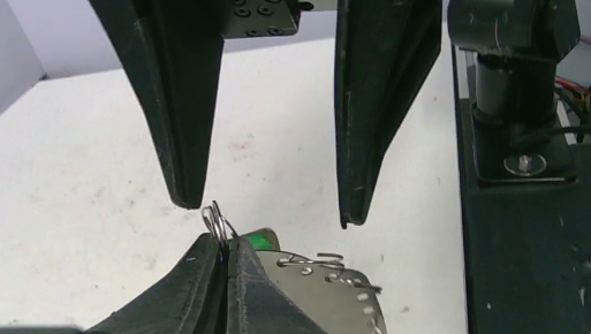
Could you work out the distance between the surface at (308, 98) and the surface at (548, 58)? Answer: 26.8 cm
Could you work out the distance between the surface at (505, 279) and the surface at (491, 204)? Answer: 7.4 cm
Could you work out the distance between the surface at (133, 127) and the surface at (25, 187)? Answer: 15.3 cm
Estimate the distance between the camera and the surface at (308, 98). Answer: 60.1 cm
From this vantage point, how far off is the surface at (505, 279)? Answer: 34.5 cm
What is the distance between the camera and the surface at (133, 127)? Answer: 64.5 cm
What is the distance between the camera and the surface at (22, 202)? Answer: 55.6 cm
